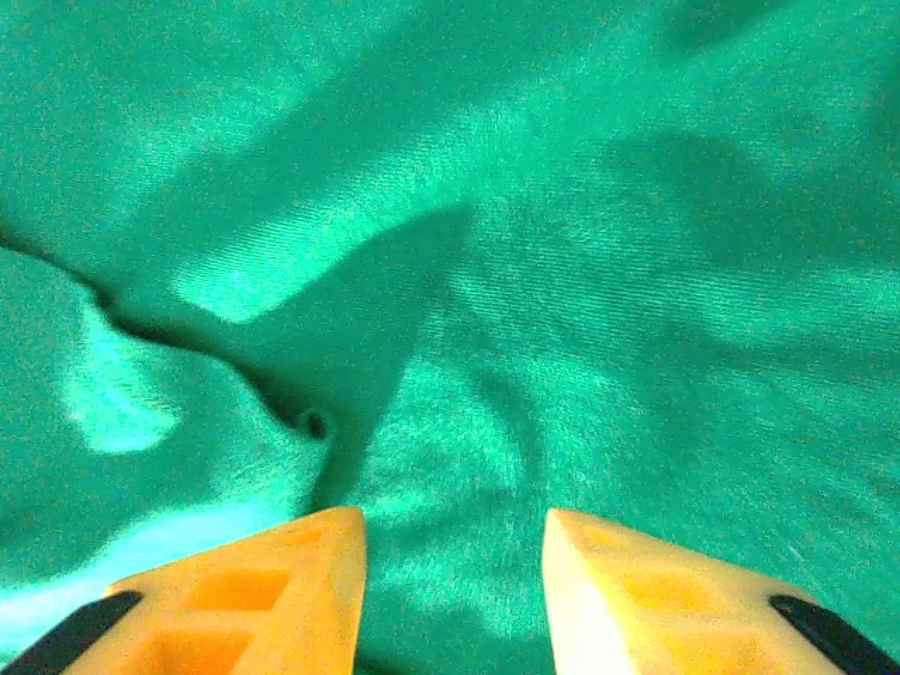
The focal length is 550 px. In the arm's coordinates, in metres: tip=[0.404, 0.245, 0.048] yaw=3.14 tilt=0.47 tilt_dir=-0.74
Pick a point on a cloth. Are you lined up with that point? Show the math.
Cloth: pixel (457, 267)
Going straight down, the gripper lands at: (501, 472)
Error right in the picture ~ -0.012 m
Error up in the picture ~ 0.044 m
Picture right, in the arm's axes = (cos(yaw), sin(yaw)) = (cos(3.14), sin(3.14)) = (-1.000, 0.002)
Picture up, in the arm's axes = (-sin(yaw), cos(yaw)) = (-0.002, -1.000)
Move = error right * picture right + error up * picture up = -0.012 * (-1.000, 0.002) + 0.044 * (-0.002, -1.000) = (0.012, -0.044) m
Target = tip + move = (0.404, 0.245) + (0.012, -0.044) = (0.416, 0.201) m
Length of the move = sqrt(0.012**2 + (-0.044)**2) = 0.046 m
Lined up (within 0.02 m)? 0.046 >= 0.02, so no
